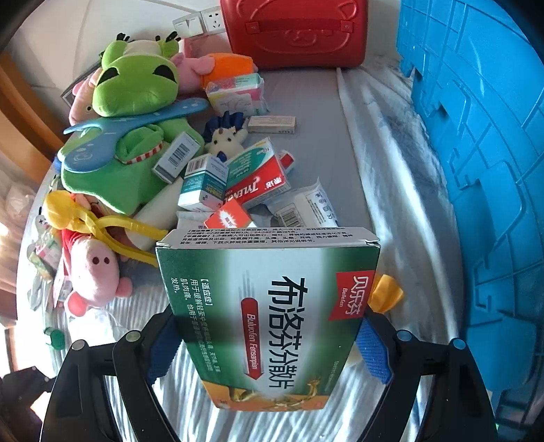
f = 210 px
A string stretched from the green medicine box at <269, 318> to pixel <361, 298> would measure 4.1 cm.
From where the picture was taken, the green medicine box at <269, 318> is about 8.6 cm away.
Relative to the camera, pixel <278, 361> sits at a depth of 9.5 cm.
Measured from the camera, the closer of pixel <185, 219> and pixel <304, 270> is pixel <304, 270>.
